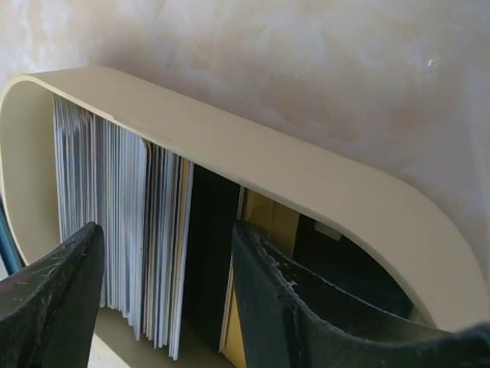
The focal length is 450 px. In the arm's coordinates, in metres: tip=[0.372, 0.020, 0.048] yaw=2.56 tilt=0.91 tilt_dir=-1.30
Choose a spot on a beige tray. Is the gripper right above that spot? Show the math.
Beige tray: pixel (336, 190)
Going straight down, the gripper lands at: (179, 224)
Error right in the picture ≈ 0.053 m
Error up in the picture ≈ 0.028 m
Picture right, in the arm's axes = (cos(yaw), sin(yaw)) = (cos(2.56), sin(2.56)) = (-0.836, 0.549)
Picture up, in the arm's axes = (-sin(yaw), cos(yaw)) = (-0.549, -0.836)
Move = error right × picture right + error up × picture up = 0.053 × (-0.836, 0.549) + 0.028 × (-0.549, -0.836) = (-0.060, 0.006) m
Target = tip + move = (0.372, 0.020) + (-0.060, 0.006) = (0.312, 0.026) m
Length of the move = √((-0.060)² + 0.006²) = 0.060 m
Lined up (within 0.02 m)? 0.060 ≥ 0.02, so no
